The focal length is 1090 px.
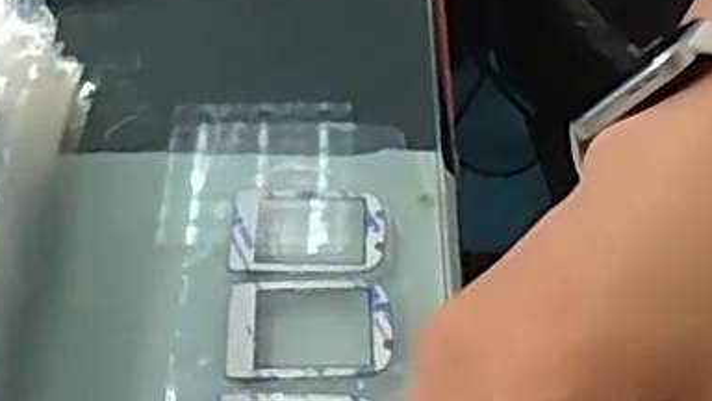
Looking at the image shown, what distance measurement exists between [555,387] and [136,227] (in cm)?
20.1

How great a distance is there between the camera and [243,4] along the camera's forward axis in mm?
470

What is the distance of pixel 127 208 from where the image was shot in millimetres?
382

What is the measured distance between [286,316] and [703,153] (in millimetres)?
137

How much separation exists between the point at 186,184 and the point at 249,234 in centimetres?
4.0

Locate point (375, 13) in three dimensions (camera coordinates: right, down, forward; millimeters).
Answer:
(9, -84, 486)

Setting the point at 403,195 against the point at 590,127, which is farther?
the point at 403,195

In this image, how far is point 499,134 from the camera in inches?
35.86

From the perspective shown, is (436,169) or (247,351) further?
(436,169)

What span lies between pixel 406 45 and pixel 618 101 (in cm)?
20.1

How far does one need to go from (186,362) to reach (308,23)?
0.200m

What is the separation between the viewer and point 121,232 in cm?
37.6

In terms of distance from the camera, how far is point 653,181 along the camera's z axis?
27.7 centimetres

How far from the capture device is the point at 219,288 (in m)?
0.351

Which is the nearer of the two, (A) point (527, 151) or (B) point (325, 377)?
(B) point (325, 377)

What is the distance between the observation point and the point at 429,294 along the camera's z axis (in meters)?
0.352

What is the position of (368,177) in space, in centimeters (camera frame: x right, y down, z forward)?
(0.4, -0.8, 38.7)

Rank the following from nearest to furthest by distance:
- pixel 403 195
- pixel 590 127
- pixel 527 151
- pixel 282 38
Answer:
1. pixel 590 127
2. pixel 403 195
3. pixel 282 38
4. pixel 527 151

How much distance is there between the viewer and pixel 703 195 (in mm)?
267

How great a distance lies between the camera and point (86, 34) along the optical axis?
451 mm

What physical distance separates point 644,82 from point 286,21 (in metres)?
0.217

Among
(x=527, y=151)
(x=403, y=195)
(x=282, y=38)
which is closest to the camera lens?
(x=403, y=195)

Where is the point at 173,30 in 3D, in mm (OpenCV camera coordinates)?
(-78, -73, 462)
